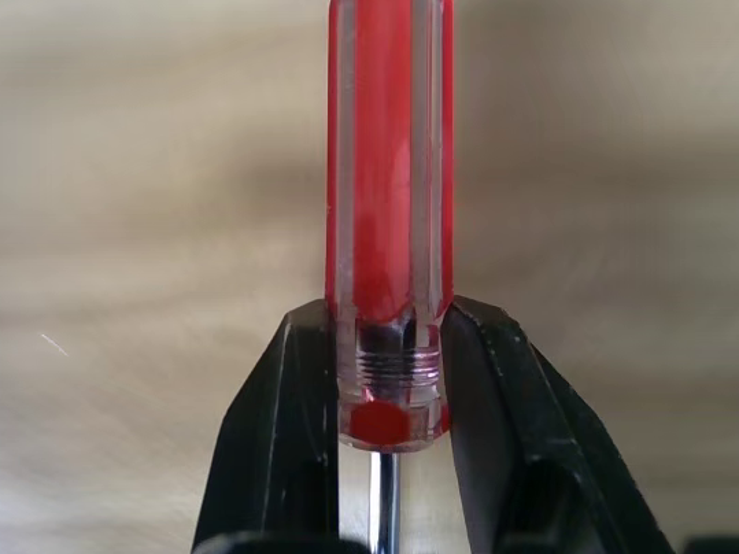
How far from the camera would you say the spot at (x=236, y=239) is? Answer in a sentence.
The distance from the camera to the spot at (x=236, y=239) comes out to 143 mm.
Which one is less deep in the scene, the red-handled screwdriver seen at (x=388, y=226) or the spot at (x=708, y=73)? Answer in a sentence.
From the camera's viewpoint, the closer of the red-handled screwdriver seen at (x=388, y=226) and the spot at (x=708, y=73) is the red-handled screwdriver seen at (x=388, y=226).
Say whether the spot at (x=141, y=370) is located less than 90 mm from the camera that shot this. Answer yes or no.
no
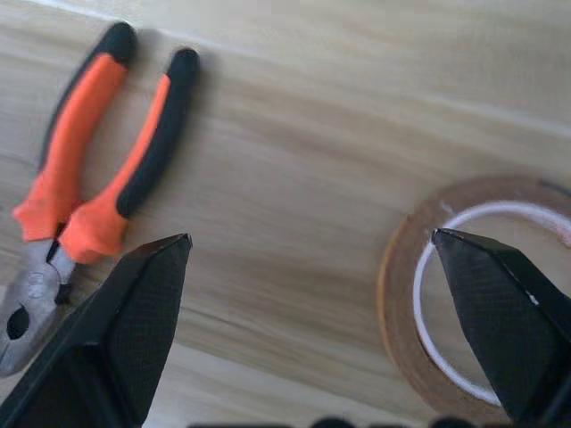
How far from the camera would you say the spot at (x=120, y=325) is? Answer in a sentence.
The distance from the camera to the spot at (x=120, y=325) comes out to 62 mm.
Which one is less deep in the scene, the spot at (x=26, y=355) or the spot at (x=326, y=22)? Answer in a sentence.
From the camera's viewpoint, the closer of the spot at (x=26, y=355) and the spot at (x=326, y=22) is the spot at (x=26, y=355).
Say whether the yellow tape seen at (x=399, y=303) is located less than 400 mm from the camera that shot this. Answer yes or no.
yes
